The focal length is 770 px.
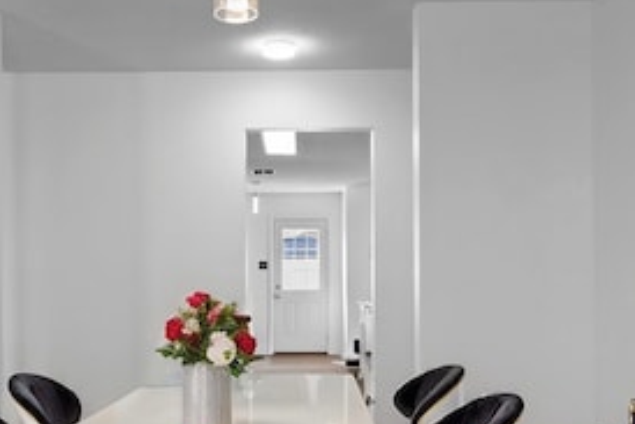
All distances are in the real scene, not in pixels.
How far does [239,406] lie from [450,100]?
94.1 inches

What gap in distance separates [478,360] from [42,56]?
137 inches

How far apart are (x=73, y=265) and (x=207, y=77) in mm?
1691

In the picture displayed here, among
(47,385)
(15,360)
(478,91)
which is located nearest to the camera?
(47,385)

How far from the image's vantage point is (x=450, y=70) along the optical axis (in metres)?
4.45

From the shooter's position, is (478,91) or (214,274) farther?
(214,274)

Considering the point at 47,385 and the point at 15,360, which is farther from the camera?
the point at 15,360

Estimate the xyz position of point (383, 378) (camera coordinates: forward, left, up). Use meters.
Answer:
(5.77, -0.49, -1.27)

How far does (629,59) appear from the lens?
13.3 feet

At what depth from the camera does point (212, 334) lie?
6.72 feet

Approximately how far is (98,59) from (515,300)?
3194mm

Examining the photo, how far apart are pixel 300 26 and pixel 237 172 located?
4.42ft

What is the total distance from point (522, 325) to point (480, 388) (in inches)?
16.7

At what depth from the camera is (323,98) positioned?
5.73 meters

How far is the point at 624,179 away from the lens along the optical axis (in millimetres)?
4036

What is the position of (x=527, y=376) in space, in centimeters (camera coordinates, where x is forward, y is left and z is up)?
(432, -117, -93)

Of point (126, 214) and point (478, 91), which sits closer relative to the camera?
point (478, 91)

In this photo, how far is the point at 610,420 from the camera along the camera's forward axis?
162 inches

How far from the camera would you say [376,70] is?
5763 mm

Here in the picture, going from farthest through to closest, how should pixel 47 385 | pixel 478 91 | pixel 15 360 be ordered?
pixel 15 360, pixel 478 91, pixel 47 385

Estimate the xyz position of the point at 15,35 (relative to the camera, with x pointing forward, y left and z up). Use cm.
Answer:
(484, 190, 109)

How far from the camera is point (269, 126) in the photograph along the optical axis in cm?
572

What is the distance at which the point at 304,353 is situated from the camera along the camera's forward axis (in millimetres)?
12956
